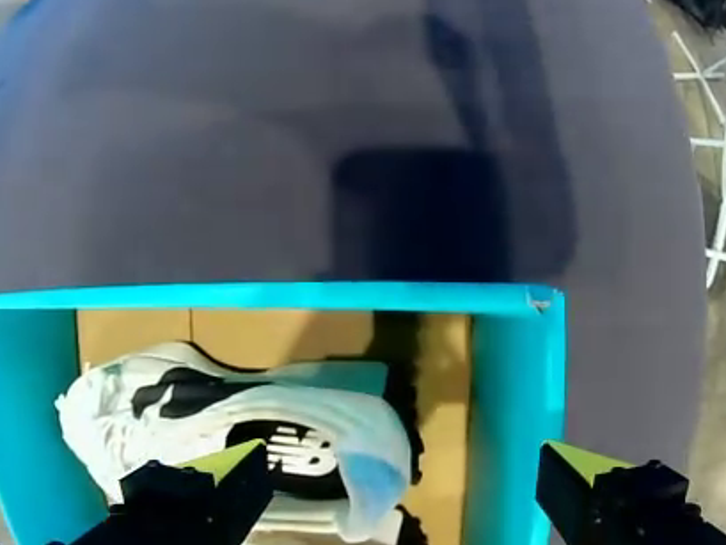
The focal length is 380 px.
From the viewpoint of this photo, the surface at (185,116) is 11.5 inches away.
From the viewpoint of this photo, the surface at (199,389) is 7.9 inches away.
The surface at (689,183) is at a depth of 9.7 inches.
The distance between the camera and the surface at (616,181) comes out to 10.0 inches.
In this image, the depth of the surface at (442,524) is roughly 9.5 inches.
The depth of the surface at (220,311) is 10.5 inches.
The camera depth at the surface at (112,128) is 11.9 inches.
